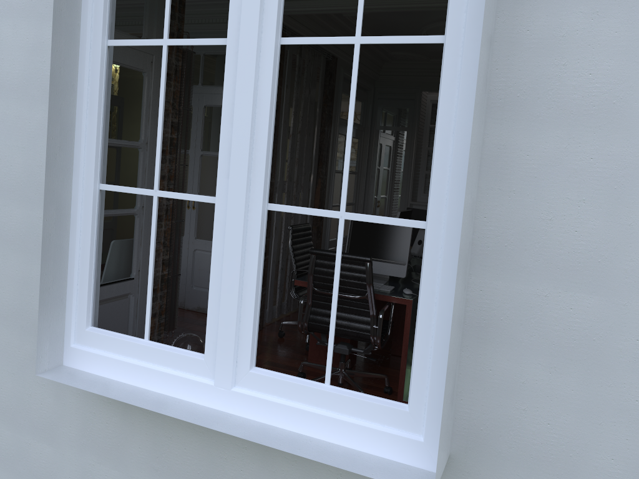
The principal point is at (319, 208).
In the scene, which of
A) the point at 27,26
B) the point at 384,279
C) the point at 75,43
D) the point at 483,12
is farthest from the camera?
the point at 384,279

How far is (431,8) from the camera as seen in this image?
13.4 ft

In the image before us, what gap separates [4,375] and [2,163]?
3.18ft

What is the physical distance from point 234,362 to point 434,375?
683 mm

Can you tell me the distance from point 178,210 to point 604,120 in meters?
2.98

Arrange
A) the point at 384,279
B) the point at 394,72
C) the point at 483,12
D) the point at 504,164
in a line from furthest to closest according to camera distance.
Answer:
the point at 394,72, the point at 384,279, the point at 504,164, the point at 483,12

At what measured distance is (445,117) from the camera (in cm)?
159

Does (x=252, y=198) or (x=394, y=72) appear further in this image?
(x=394, y=72)

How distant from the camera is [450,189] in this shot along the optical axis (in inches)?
62.2

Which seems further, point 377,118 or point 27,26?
point 377,118

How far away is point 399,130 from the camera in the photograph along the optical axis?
24.1 ft

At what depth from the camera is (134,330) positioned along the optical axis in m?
3.69

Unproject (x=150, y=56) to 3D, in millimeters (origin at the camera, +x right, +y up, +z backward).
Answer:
(-1086, 976, -3541)

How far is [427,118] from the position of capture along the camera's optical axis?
7.54 meters

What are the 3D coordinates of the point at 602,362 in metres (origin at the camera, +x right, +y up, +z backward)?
(0.80, -0.44, -1.57)

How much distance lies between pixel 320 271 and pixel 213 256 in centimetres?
177

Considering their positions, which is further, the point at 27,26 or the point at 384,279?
the point at 384,279

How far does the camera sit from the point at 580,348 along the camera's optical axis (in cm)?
159

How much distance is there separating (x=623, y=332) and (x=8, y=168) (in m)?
2.47

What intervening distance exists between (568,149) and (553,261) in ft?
1.07

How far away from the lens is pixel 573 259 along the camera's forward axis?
1587mm

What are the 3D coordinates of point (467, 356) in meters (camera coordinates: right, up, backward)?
(0.46, -0.46, -1.71)

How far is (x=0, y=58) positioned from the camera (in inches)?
96.8
